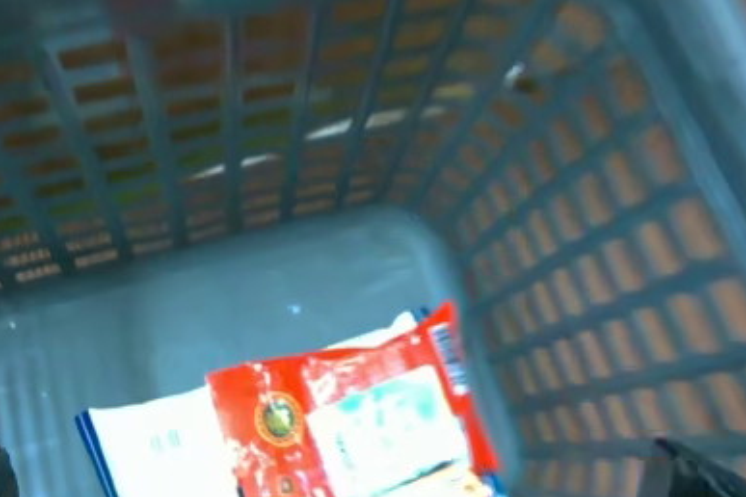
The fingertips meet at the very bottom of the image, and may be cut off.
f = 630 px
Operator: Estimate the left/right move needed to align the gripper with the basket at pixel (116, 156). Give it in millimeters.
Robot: 102 mm left
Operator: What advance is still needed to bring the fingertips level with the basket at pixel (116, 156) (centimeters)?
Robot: approximately 21.9 cm
